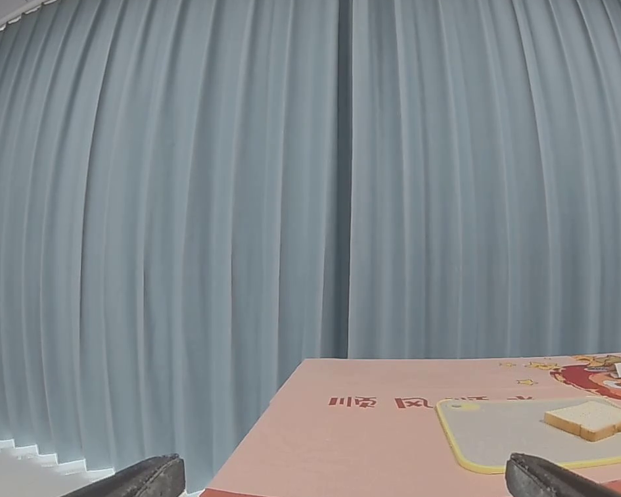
**Please give distance of pixel (45,480) from pixel (193,306). Measure in meters. Roughly is fine.**
1.2

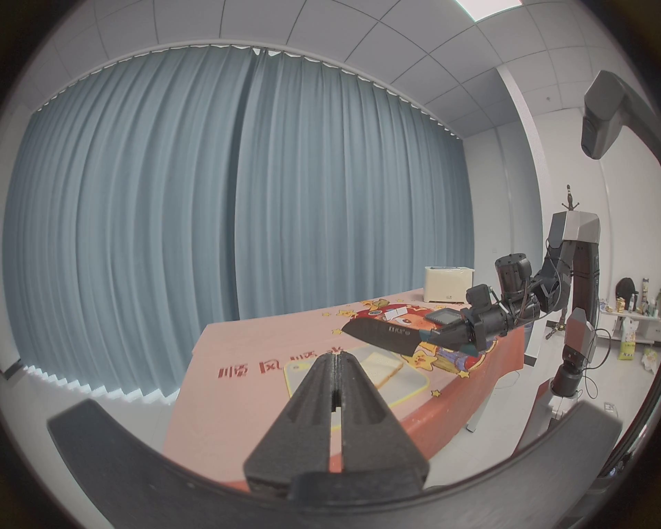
**Please give distance of pixel (373,151) from pixel (198,129). Measure in meters. Roughly is fine.**
1.4

